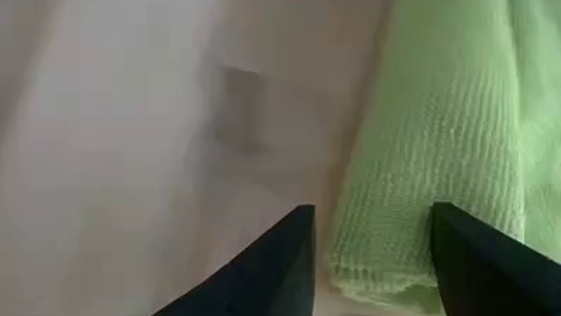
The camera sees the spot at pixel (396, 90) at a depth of 13 centimeters.
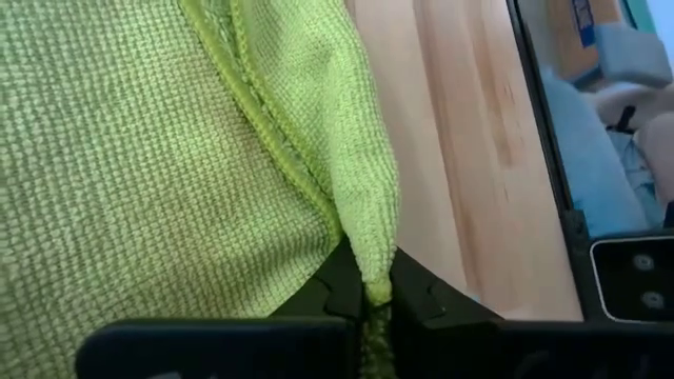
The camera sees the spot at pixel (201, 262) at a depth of 9 centimeters.
